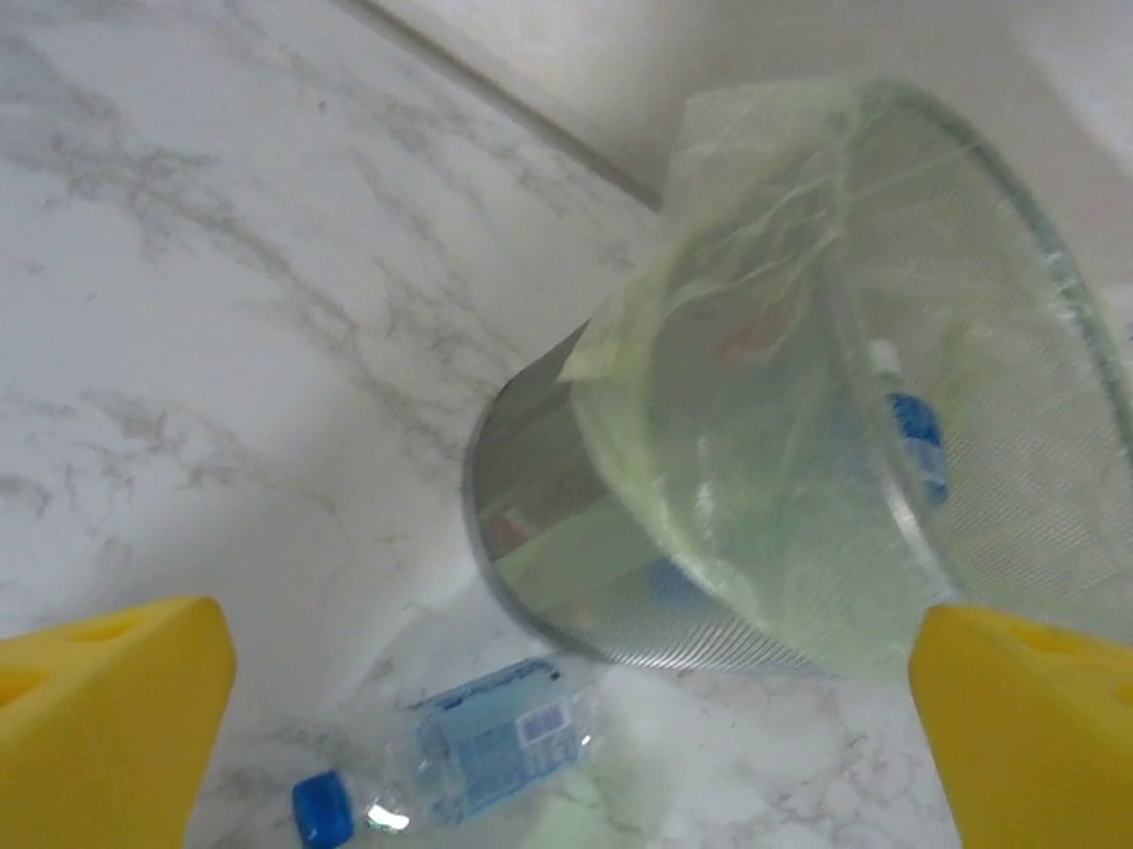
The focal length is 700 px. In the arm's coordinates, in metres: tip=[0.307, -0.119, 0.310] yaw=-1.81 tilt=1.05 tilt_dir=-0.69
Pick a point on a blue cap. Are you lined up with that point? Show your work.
Blue cap: pixel (321, 800)
Spot straight below the gripper: (185, 674)
Error right in the picture ≈ 0.058 m
Error up in the picture ≈ -0.051 m
Picture right, in the arm's axes = (cos(yaw), sin(yaw)) = (cos(-1.81), sin(-1.81)) = (-0.237, -0.972)
Picture up, in the arm's axes = (-sin(yaw), cos(yaw)) = (0.972, -0.237)
Move = error right * picture right + error up * picture up = 0.058 * (-0.237, -0.972) + (-0.051) * (0.972, -0.237) = (-0.063, -0.044) m
Target = tip + move = (0.307, -0.119) + (-0.063, -0.044) = (0.244, -0.163) m
Distance to move = sqrt((-0.063)^2 + (-0.044)^2) = 0.077 m
Lined up (within 0.02 m)? 0.077 >= 0.02, so no
